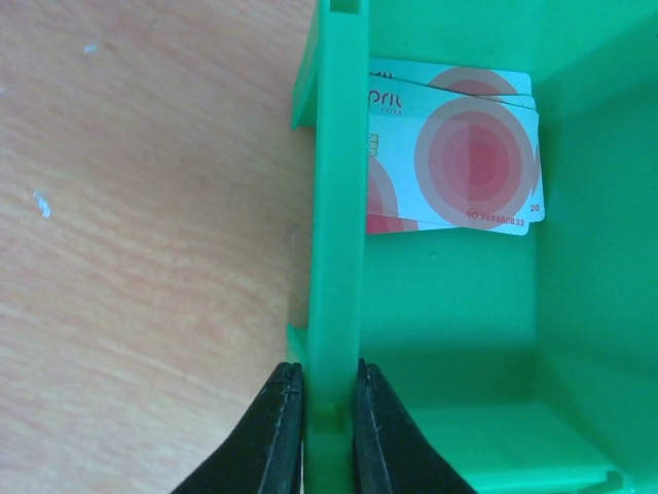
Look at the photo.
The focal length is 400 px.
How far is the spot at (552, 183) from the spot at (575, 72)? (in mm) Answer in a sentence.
Measured point to point, the spot at (552, 183) and the spot at (575, 72) are 44 millimeters apart.

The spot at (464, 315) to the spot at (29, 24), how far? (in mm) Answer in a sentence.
distance from the spot at (464, 315) to the spot at (29, 24) is roughly 202 millimeters

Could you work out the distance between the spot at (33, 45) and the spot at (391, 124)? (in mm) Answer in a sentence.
The spot at (33, 45) and the spot at (391, 124) are 135 millimeters apart.

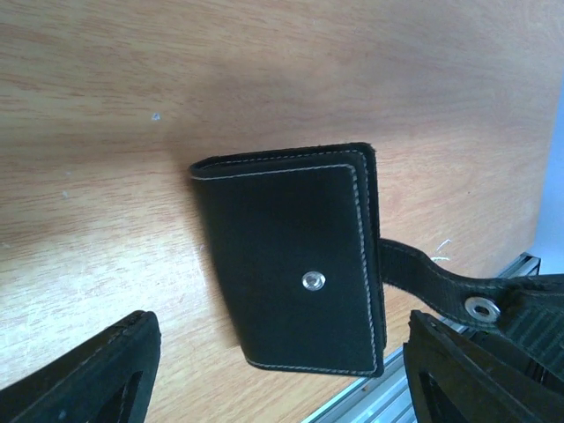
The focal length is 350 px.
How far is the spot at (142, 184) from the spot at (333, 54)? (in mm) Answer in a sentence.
Measured point to point, the spot at (142, 184) and the spot at (333, 54) are 129 millimeters apart.

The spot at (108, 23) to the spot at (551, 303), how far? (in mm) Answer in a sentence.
distance from the spot at (108, 23) to the spot at (551, 303) is roughly 166 millimeters

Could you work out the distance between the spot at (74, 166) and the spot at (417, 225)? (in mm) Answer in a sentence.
The spot at (74, 166) and the spot at (417, 225) are 262 millimeters apart.

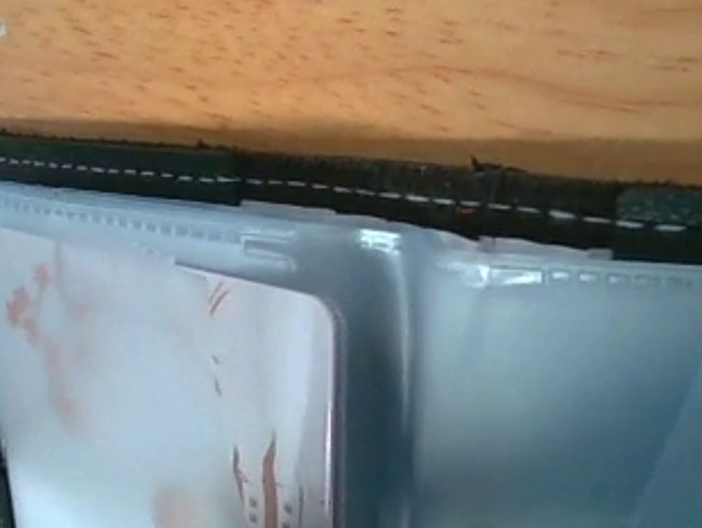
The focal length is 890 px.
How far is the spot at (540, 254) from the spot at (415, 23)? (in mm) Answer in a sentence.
Measured point to point, the spot at (540, 254) and the spot at (415, 23) are 25 millimeters apart.

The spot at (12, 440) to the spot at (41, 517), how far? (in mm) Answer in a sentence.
distance from the spot at (12, 440) to the spot at (41, 517) is roughly 11 millimeters

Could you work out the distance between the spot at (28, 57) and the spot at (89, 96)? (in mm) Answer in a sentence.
The spot at (28, 57) and the spot at (89, 96) are 13 millimeters apart.

